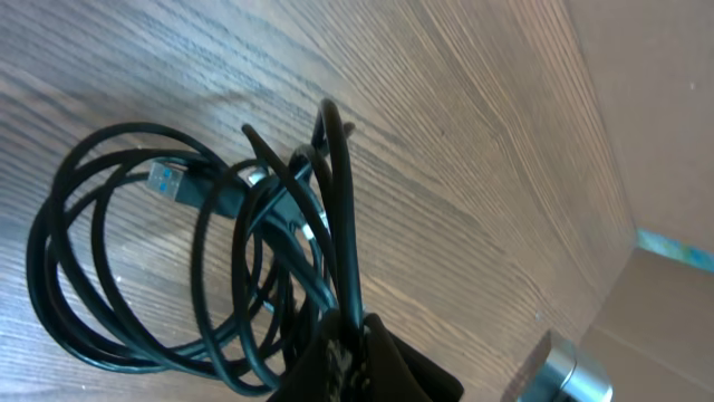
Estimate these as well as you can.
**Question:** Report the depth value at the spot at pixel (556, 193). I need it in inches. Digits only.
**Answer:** 20.9

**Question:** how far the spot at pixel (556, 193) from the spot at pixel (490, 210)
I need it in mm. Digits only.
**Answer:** 153

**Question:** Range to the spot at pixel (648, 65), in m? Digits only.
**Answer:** 0.416

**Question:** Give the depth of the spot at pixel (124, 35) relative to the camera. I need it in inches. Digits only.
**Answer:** 7.8

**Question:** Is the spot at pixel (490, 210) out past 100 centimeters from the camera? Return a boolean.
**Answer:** False

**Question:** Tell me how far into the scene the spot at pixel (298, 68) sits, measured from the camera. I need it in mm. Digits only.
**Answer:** 258

